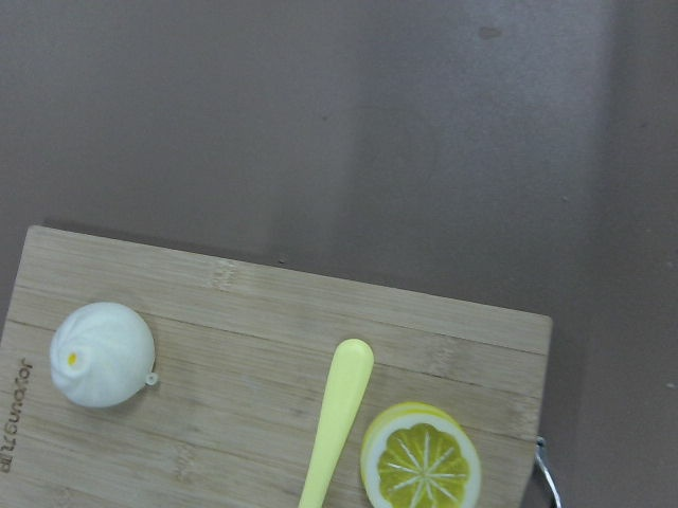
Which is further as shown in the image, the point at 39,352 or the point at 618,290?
the point at 39,352

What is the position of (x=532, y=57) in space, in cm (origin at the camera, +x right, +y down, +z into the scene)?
(11.6, -11.7, 29.4)

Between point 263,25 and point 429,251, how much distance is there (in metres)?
0.189

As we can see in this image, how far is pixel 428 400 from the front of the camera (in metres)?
0.264

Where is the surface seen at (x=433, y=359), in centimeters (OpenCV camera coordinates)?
(5.1, 5.8, 26.6)

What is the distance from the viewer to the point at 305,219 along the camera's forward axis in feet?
1.008

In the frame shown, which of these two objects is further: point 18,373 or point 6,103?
point 6,103

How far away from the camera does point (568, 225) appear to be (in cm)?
27.9

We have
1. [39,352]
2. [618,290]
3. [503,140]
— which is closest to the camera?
[618,290]

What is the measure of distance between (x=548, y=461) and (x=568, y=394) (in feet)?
0.125

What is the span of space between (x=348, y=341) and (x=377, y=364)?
0.069 ft

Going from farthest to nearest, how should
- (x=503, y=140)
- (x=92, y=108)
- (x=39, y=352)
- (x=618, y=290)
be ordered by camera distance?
(x=92, y=108), (x=39, y=352), (x=503, y=140), (x=618, y=290)

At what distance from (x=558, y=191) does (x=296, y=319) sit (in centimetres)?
16.9

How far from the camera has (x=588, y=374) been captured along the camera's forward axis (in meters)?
0.268

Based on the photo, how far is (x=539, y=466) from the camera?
260 mm

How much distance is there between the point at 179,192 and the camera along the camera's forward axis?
325mm

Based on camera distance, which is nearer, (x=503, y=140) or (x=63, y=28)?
(x=503, y=140)

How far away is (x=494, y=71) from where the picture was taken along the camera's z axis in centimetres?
29.7

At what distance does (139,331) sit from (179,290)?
3.3 centimetres

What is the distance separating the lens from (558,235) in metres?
0.279

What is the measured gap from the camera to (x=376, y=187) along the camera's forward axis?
0.302m

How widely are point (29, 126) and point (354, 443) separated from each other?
31.6 centimetres

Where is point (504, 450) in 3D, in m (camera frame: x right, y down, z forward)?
(0.085, 0.103, 0.254)
